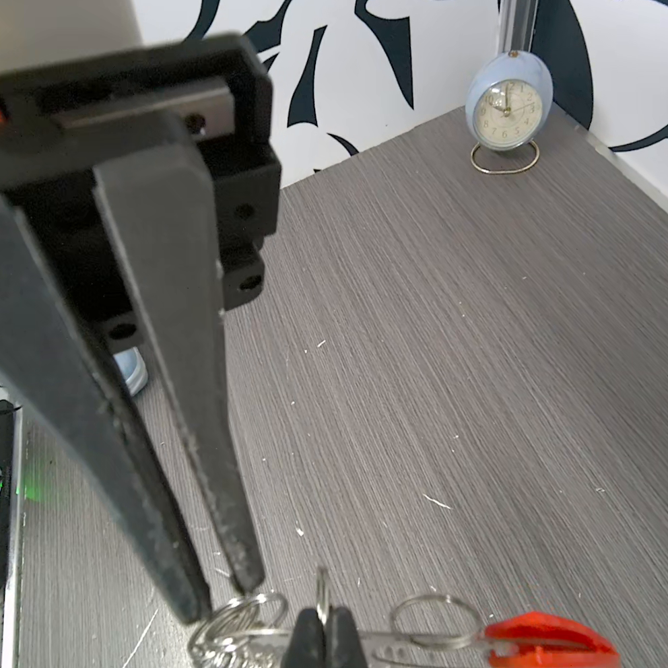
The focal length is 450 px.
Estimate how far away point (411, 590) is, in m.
0.34
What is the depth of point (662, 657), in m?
0.30
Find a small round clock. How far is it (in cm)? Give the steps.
Pixel: (508, 99)
Opposite edges: (465, 103), (544, 121)
Apparent size = sqrt((544 - 465)^2 + (121 - 103)^2) = 81 px
True size ≈ 8.6 cm
Distance = focal length * true size / apparent size = 450 * 8.6 / 81 = 47.8 cm
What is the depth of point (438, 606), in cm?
33.6
